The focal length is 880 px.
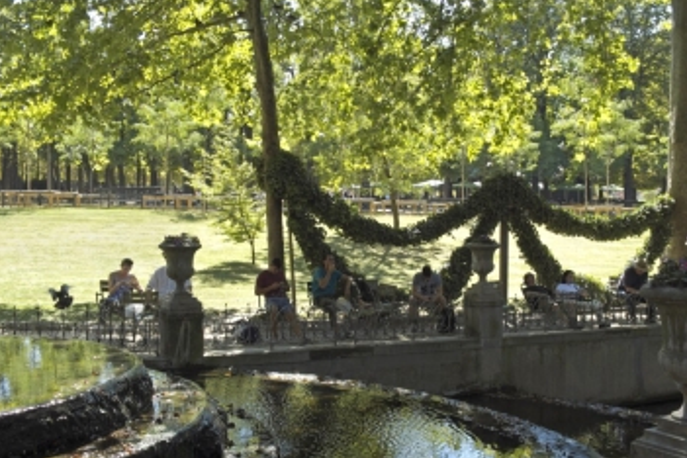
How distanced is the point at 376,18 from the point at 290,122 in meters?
5.05

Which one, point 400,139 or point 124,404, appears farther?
point 400,139

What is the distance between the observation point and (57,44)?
17.0 m

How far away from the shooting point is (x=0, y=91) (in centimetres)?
1867

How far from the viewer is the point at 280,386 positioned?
11525mm

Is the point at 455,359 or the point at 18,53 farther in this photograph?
the point at 18,53

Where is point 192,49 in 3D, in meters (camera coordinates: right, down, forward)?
(-3.40, -4.05, 20.18)

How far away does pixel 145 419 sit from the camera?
6.95 meters

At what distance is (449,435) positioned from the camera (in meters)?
9.20

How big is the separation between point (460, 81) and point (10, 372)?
1259cm

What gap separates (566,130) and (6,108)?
3543cm

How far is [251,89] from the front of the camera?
2335cm

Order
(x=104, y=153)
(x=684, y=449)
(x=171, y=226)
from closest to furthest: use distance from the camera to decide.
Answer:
(x=684, y=449) < (x=171, y=226) < (x=104, y=153)

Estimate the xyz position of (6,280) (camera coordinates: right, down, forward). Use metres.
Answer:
(-9.10, 1.41, 24.16)

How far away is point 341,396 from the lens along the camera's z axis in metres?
11.0

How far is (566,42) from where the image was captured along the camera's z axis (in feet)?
64.7

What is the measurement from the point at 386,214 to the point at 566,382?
3076 cm

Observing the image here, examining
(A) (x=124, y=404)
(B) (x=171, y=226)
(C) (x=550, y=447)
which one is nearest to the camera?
(A) (x=124, y=404)

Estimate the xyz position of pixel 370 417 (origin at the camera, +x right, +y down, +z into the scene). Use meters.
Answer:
(0.31, 2.13, 9.85)

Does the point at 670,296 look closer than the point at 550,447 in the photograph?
Yes

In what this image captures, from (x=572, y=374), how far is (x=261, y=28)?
893 centimetres

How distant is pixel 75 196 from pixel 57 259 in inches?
763

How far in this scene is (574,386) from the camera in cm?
1513
